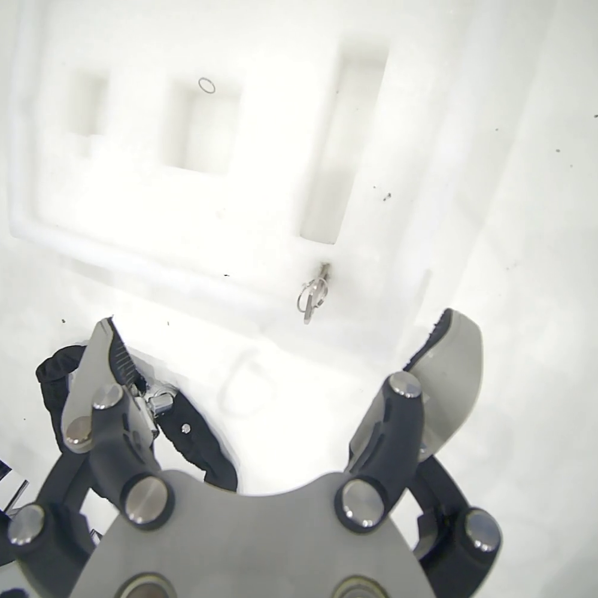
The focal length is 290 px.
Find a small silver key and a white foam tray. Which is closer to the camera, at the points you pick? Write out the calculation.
Small silver key: at (313, 291), depth ~ 15.9 cm
White foam tray: at (144, 239), depth ~ 19.3 cm
Comparison: 15.9 < 19.3
Closer to the camera: small silver key
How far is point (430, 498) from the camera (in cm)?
8.0
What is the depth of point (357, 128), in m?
0.14
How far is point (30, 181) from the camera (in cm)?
22.0
